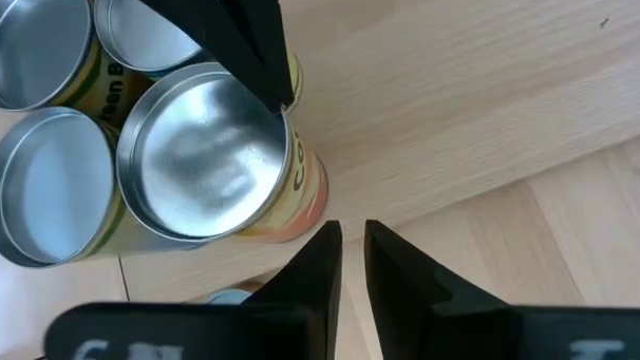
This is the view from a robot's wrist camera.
Am I, at my fingertips, closer than 70 millimetres to the silver-topped can at x=58, y=221?
(A) Yes
(B) No
Answer: B
